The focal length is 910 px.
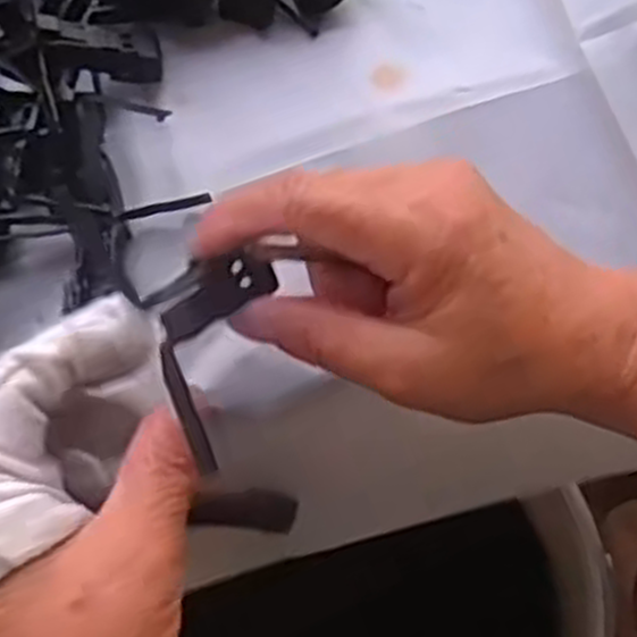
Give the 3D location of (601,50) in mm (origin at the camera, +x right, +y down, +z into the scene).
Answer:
(113, -108, 347)

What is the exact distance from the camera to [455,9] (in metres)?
0.38

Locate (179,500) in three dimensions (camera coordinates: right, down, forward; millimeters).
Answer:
(-38, 51, 275)

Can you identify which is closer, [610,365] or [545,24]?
[610,365]

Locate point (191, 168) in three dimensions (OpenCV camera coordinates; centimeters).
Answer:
(-5.0, -6.1, 38.3)

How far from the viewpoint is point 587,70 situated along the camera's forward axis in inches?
13.70

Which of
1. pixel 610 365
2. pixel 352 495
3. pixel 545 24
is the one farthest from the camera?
pixel 352 495

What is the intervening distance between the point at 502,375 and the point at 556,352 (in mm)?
17

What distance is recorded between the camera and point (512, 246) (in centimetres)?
25.4

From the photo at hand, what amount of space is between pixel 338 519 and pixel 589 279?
179 mm

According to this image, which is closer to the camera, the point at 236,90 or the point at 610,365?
the point at 610,365

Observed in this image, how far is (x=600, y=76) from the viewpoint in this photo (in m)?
0.35

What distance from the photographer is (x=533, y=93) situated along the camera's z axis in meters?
0.36

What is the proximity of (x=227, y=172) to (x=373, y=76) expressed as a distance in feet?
0.23

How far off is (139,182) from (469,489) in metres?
0.19

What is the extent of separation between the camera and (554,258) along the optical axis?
26.6 cm

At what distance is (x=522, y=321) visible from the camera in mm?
253

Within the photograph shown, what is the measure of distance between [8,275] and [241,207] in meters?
0.16

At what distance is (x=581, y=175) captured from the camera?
13.58 inches

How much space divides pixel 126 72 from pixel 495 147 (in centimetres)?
15.4

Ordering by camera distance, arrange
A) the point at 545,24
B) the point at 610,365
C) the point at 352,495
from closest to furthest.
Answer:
the point at 610,365 < the point at 545,24 < the point at 352,495

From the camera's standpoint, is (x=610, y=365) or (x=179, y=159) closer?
(x=610, y=365)

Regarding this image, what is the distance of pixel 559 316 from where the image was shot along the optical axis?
0.26m
